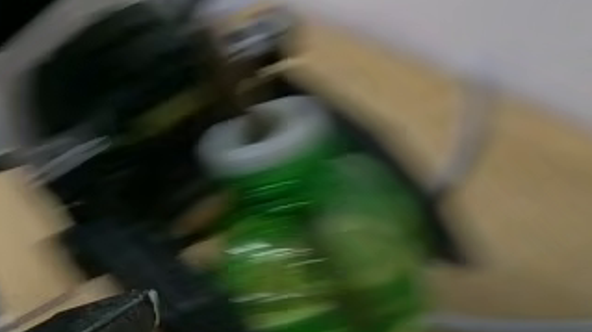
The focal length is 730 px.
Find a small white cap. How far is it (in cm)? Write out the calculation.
Location: (299, 123)
Endpoints: (205, 165), (324, 108)
Apparent size = sqrt((324 - 205)**2 + (165 - 108)**2) = 132 px
Actual size ~ 3.1 cm
Depth = focal length * actual size / apparent size = 730 * 3.1 / 132 = 17.1 cm
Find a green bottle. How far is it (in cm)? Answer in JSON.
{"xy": [323, 247], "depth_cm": 15.7}
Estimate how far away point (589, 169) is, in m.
0.369
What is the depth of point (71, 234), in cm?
17.2
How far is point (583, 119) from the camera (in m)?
0.397
